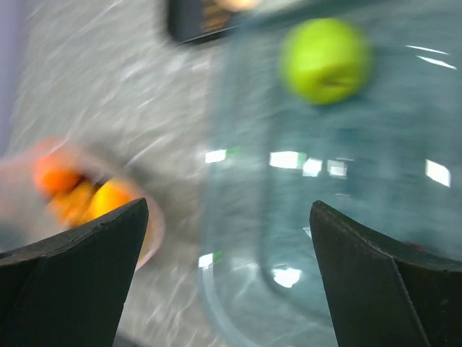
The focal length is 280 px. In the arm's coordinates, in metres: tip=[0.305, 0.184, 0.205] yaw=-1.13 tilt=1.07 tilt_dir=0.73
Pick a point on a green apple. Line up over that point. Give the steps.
Green apple: at (326, 57)
Where the gripper would land: (313, 207)
Gap right in the image ≈ 0.033 m
Gap up in the image ≈ 0.135 m
Image right, in the arm's axes = (cos(yaw), sin(yaw)) = (cos(-1.13), sin(-1.13)) = (0.427, -0.904)
Image up, in the arm's axes = (-sin(yaw), cos(yaw)) = (0.904, 0.427)
Move = gap right × image right + gap up × image up = 0.033 × (0.427, -0.904) + 0.135 × (0.904, 0.427) = (0.136, 0.028) m
New position = tip + move = (0.305, 0.184) + (0.136, 0.028) = (0.441, 0.212) m
Length of the move = √(0.136² + 0.028²) = 0.139 m
Already lined up (within 0.02 m)? 0.139 ≥ 0.02, so no
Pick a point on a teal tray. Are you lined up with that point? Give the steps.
Teal tray: at (376, 155)
Where the gripper would land: (313, 207)
Gap right in the image ≈ 0.067 m
Gap up in the image ≈ 0.055 m
Image right, in the arm's axes = (cos(yaw), sin(yaw)) = (cos(-1.13), sin(-1.13)) = (0.427, -0.904)
Image up, in the arm's axes = (-sin(yaw), cos(yaw)) = (0.904, 0.427)
Move = gap right × image right + gap up × image up = 0.067 × (0.427, -0.904) + 0.055 × (0.904, 0.427) = (0.078, -0.037) m
New position = tip + move = (0.305, 0.184) + (0.078, -0.037) = (0.383, 0.147) m
Length of the move = √(0.078² + (-0.037)²) = 0.086 m
Lined up (within 0.02 m)? 0.086 ≥ 0.02, so no
